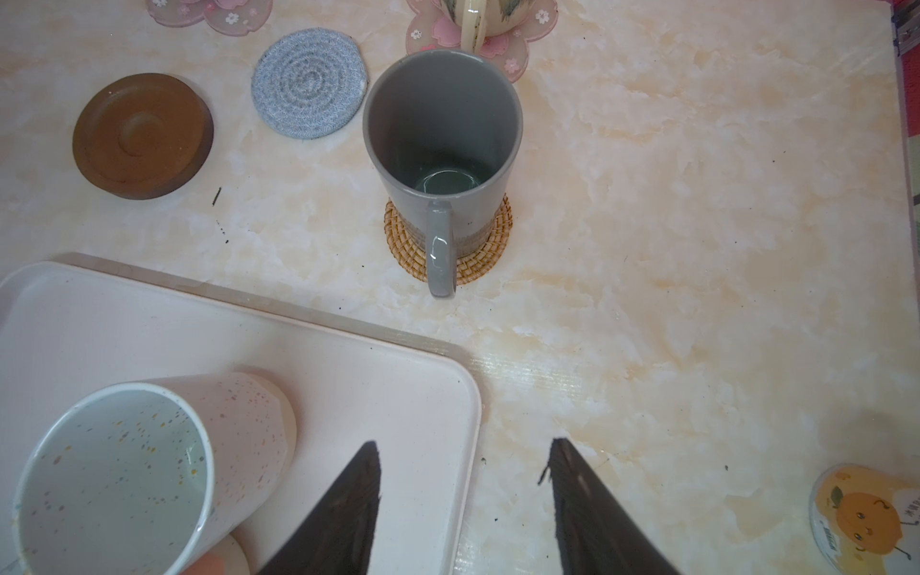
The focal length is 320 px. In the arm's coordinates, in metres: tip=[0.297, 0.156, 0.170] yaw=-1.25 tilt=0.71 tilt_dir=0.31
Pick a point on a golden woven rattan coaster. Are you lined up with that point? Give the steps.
Golden woven rattan coaster: pixel (474, 264)
Where the gripper would land if lowered vertically: (459, 396)
Error right in the picture ~ 0.013 m
Error up in the picture ~ 0.096 m
Picture right, in the arm's axes = (cos(yaw), sin(yaw)) = (cos(-1.25), sin(-1.25)) = (0.315, -0.949)
Picture up, in the arm's axes = (-sin(yaw), cos(yaw)) = (0.949, 0.315)
Move = error right * picture right + error up * picture up = 0.013 * (0.315, -0.949) + 0.096 * (0.949, 0.315) = (0.095, 0.018) m
Goal = tip + move = (0.297, 0.156) + (0.095, 0.018) = (0.392, 0.174) m
Length of the move = sqrt(0.095**2 + 0.018**2) = 0.097 m
Lined up (within 0.02 m)? 0.097 >= 0.02, so no
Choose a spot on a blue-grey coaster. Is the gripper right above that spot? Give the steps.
Blue-grey coaster: pixel (311, 74)
Where the gripper would land if lowered vertically: (459, 396)
Error right in the picture ~ -0.136 m
Error up in the picture ~ 0.264 m
Picture right, in the arm's axes = (cos(yaw), sin(yaw)) = (cos(-1.25), sin(-1.25)) = (0.315, -0.949)
Picture up, in the arm's axes = (-sin(yaw), cos(yaw)) = (0.949, 0.315)
Move = error right * picture right + error up * picture up = -0.136 * (0.315, -0.949) + 0.264 * (0.949, 0.315) = (0.208, 0.212) m
Goal = tip + move = (0.297, 0.156) + (0.208, 0.212) = (0.505, 0.368) m
Length of the move = sqrt(0.208**2 + 0.212**2) = 0.297 m
Lined up (within 0.02 m)? 0.297 >= 0.02, so no
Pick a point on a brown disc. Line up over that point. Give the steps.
Brown disc: pixel (145, 126)
Where the gripper would land if lowered vertically: (459, 396)
Error right in the picture ~ -0.275 m
Error up in the picture ~ 0.213 m
Picture right, in the arm's axes = (cos(yaw), sin(yaw)) = (cos(-1.25), sin(-1.25)) = (0.315, -0.949)
Picture up, in the arm's axes = (-sin(yaw), cos(yaw)) = (0.949, 0.315)
Move = error right * picture right + error up * picture up = -0.275 * (0.315, -0.949) + 0.213 * (0.949, 0.315) = (0.116, 0.328) m
Goal = tip + move = (0.297, 0.156) + (0.116, 0.328) = (0.413, 0.484) m
Length of the move = sqrt(0.116**2 + 0.328**2) = 0.348 m
Lined up before the move (within 0.02 m)? 0.348 >= 0.02, so no
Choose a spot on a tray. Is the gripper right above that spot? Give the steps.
Tray: pixel (94, 330)
Where the gripper would land if lowered vertically: (459, 396)
Error right in the picture ~ -0.285 m
Error up in the picture ~ 0.048 m
Picture right, in the arm's axes = (cos(yaw), sin(yaw)) = (cos(-1.25), sin(-1.25)) = (0.315, -0.949)
Picture up, in the arm's axes = (-sin(yaw), cos(yaw)) = (0.949, 0.315)
Move = error right * picture right + error up * picture up = -0.285 * (0.315, -0.949) + 0.048 * (0.949, 0.315) = (-0.044, 0.286) m
Goal = tip + move = (0.297, 0.156) + (-0.044, 0.286) = (0.253, 0.442) m
Length of the move = sqrt((-0.044)**2 + 0.286**2) = 0.289 m
Lined up (within 0.02 m)? 0.289 >= 0.02, so no
